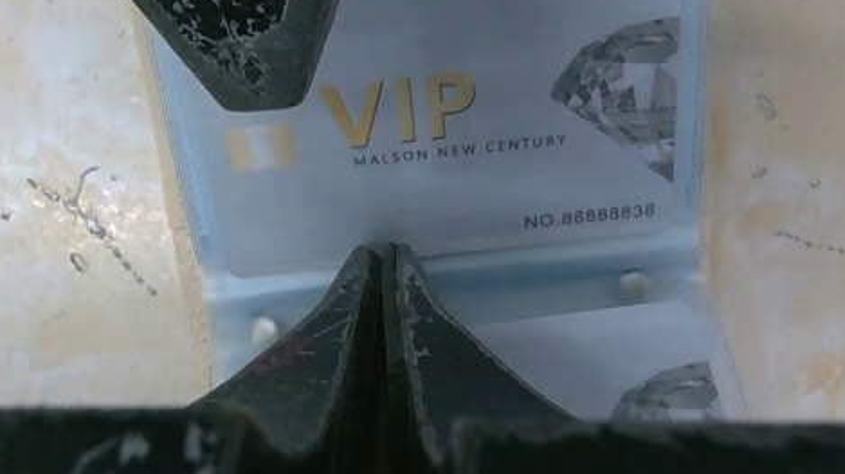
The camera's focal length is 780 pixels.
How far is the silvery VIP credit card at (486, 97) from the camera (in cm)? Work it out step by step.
Actual span ≈ 9.7 cm
Endpoints: (172, 133), (699, 74)
Span in pixels = √((699 − 172)² + (133 − 74)²) = 530 px
Depth = focal length × actual span ÷ span in pixels = 780 × 9.7 ÷ 530 = 14.3 cm
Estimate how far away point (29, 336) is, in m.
0.15
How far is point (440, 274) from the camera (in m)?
0.15
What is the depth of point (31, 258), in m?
0.15
